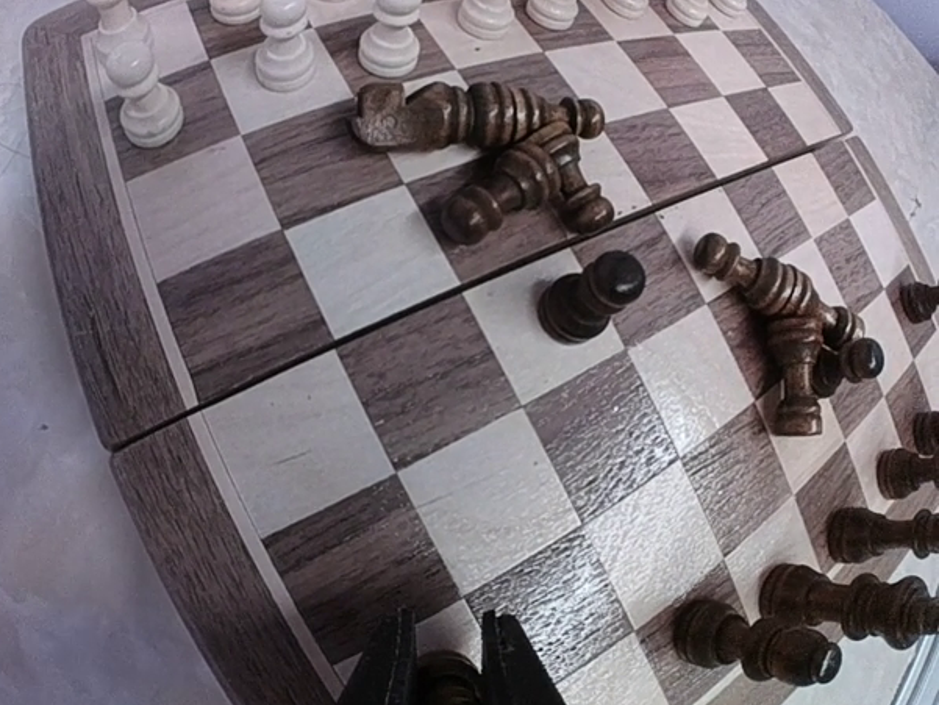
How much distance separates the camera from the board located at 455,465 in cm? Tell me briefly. Looks like 11.3 centimeters.
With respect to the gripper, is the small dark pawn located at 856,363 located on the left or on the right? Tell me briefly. The small dark pawn located at 856,363? right.
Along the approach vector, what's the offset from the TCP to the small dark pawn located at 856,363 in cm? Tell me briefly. Around 4.1 centimeters forward.
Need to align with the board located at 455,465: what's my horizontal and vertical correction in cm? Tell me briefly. Adjust 0.2 centimeters right and 1.8 centimeters up.
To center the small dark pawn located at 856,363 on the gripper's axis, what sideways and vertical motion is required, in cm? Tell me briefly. Move the gripper 10.7 centimeters right and 3.6 centimeters up.
